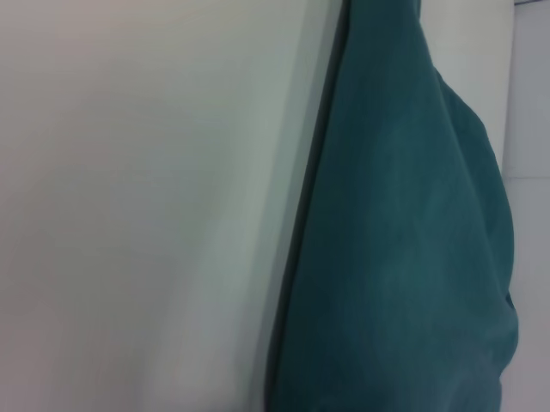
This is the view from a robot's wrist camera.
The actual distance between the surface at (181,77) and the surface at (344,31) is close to 0.12 m.
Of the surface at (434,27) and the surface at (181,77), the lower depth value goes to the surface at (181,77).
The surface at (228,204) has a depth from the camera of 0.16 m.
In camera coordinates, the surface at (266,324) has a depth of 0.18 m.
